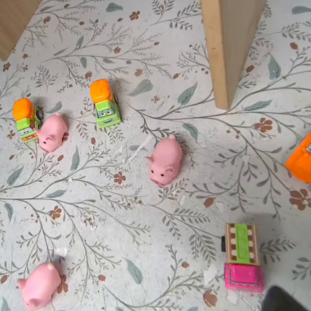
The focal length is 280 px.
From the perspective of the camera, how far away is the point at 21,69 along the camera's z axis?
442mm

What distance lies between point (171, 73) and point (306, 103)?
5.96 inches

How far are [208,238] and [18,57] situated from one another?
0.405 m

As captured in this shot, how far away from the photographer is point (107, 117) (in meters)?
0.340

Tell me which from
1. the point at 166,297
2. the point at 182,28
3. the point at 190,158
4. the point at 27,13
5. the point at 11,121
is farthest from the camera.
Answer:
the point at 27,13

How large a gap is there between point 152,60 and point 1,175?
0.840 feet

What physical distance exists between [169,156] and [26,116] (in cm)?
20.4

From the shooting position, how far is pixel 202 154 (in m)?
0.312

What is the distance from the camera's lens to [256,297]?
0.256 meters

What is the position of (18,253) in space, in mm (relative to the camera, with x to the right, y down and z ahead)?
(-165, 109, 327)

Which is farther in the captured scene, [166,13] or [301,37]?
[166,13]

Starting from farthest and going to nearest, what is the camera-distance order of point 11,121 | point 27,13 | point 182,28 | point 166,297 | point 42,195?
point 27,13 > point 11,121 > point 182,28 > point 42,195 > point 166,297

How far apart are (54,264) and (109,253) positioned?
6.6 centimetres

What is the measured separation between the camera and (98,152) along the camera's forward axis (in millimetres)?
347

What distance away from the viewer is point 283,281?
10.06 inches

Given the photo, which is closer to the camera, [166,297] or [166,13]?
[166,297]

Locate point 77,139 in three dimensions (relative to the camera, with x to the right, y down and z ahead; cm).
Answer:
(-10.5, -1.9, 36.3)

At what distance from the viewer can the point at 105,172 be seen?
33.5cm

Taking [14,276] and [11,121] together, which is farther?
[11,121]

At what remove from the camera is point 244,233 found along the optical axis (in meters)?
0.244

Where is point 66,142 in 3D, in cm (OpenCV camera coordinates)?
(-12.0, -1.7, 36.5)

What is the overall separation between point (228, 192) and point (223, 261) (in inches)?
2.39

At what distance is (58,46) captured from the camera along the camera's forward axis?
1.433 ft
